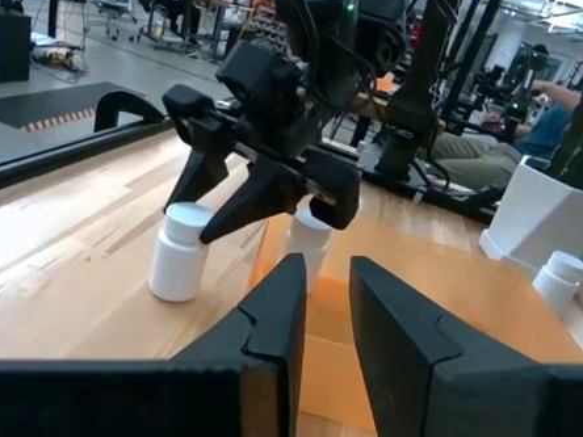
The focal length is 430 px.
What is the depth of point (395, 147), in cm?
73.1
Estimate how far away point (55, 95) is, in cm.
334.5
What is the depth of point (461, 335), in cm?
6.7
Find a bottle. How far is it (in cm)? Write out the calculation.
Location: (180, 253)
Edge pixels: (169, 301), (192, 202)
Span in the image = √((192 - 169)² + (301 - 202)²) = 102 px
True span ≈ 8.0 cm
Depth = focal length · true span / span in the image = 430 · 8.0 / 102 = 33.7 cm
